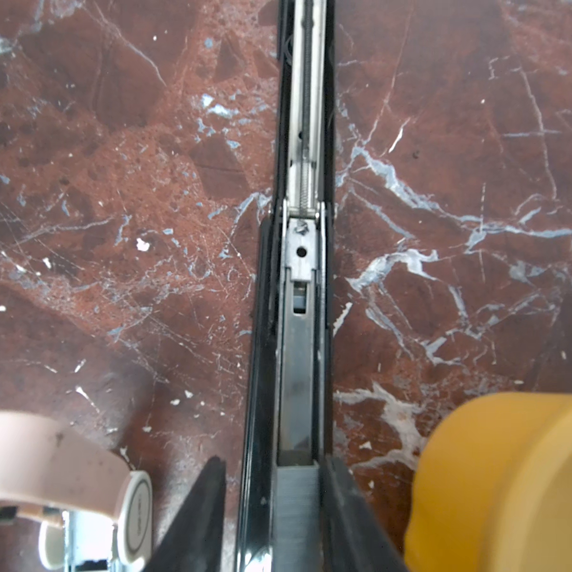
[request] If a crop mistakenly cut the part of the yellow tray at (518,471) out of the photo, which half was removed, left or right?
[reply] right
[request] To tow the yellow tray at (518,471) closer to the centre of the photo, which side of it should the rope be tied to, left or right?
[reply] left
